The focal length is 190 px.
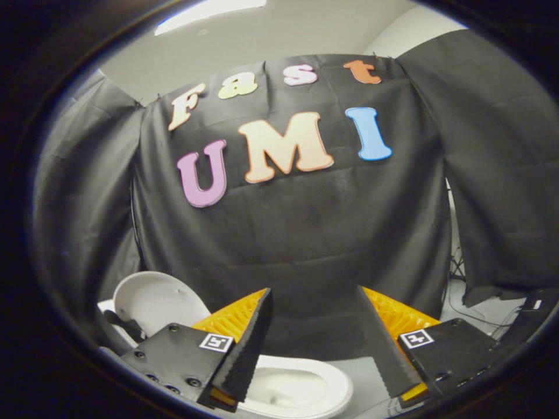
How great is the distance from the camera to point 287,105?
71.5 cm

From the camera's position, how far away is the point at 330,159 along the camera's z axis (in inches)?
26.47

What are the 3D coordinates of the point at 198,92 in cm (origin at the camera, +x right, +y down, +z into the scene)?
(-50.5, -74.9, 80.9)

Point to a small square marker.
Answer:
(216,343)

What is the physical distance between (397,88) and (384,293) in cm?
114.1

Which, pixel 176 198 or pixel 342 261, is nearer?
pixel 342 261

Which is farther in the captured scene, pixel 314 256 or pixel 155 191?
pixel 155 191

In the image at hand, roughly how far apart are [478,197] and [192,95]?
1578 millimetres

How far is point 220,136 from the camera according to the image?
76.9 centimetres

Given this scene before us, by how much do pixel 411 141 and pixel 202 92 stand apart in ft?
3.608

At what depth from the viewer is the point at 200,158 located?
31.52 inches

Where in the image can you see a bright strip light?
(210, 11)

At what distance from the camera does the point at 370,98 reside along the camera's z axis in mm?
650

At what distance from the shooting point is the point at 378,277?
0.648 metres

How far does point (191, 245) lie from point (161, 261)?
0.656ft

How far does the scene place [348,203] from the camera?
67.1 centimetres

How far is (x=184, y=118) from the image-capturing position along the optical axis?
82.0cm

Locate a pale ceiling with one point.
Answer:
[137, 64]

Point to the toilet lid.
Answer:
[152,299]

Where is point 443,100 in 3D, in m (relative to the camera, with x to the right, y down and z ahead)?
(0.766, -0.659, 0.519)

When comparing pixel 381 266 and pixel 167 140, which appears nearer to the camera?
pixel 381 266
